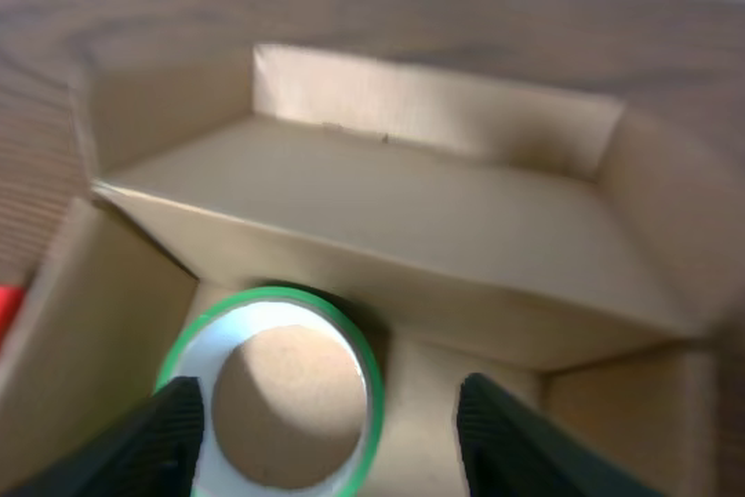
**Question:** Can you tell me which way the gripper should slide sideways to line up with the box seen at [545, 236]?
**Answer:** right

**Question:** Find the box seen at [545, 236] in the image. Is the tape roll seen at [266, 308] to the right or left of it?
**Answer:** left

